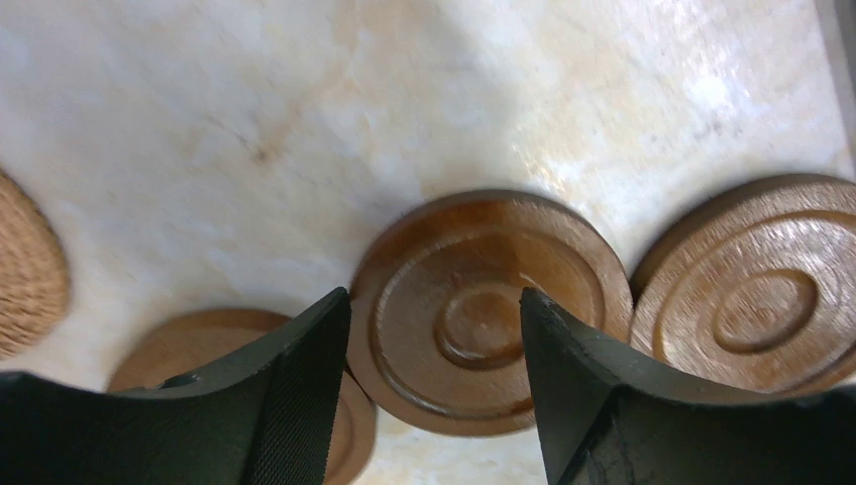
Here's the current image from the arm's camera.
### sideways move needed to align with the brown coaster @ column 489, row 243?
2 centimetres right

